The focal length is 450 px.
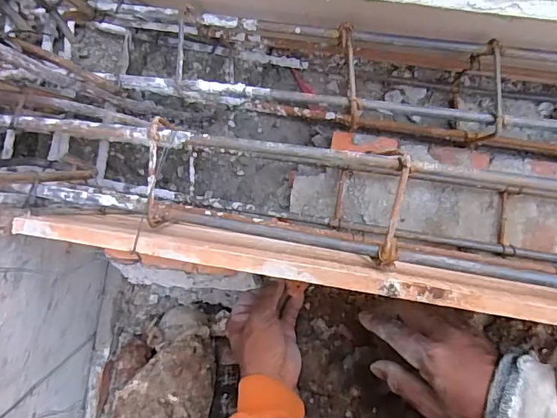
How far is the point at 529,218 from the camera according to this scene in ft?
1.722

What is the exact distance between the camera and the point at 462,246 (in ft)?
1.711

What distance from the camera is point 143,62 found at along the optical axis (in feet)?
2.055

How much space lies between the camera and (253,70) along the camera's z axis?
0.635m

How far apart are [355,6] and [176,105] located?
286 millimetres

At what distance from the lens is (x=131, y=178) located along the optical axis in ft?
2.067

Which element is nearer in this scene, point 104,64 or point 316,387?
point 316,387

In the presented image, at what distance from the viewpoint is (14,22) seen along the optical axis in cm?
48.4

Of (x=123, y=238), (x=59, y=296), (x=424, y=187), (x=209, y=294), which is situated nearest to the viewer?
(x=123, y=238)

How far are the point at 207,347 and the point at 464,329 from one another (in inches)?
11.66

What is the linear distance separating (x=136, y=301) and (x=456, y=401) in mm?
413

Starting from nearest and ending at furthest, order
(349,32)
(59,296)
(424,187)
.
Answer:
1. (349,32)
2. (59,296)
3. (424,187)

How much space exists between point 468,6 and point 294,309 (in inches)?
14.55

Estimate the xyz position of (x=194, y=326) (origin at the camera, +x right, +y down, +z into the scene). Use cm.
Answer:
(-10.3, 14.2, 57.8)

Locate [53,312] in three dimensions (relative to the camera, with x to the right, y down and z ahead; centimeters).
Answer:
(-22.8, 10.2, 47.4)

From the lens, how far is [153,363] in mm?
541

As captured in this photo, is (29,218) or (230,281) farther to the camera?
(230,281)

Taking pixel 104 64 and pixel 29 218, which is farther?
pixel 104 64

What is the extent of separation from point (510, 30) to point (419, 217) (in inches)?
8.95

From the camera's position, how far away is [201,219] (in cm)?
36.8

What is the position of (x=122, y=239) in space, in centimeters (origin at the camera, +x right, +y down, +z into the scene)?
(-12.1, 2.2, 35.4)

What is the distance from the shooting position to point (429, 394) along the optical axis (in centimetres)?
39.7

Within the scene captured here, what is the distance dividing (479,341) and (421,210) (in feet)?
0.599
